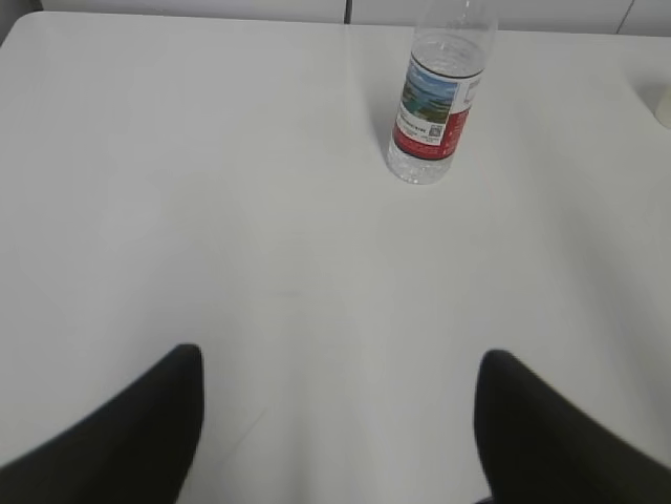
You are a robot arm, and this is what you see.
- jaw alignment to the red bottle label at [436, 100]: right 7.6 cm, up 2.7 cm
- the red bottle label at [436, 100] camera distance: 41.6 cm
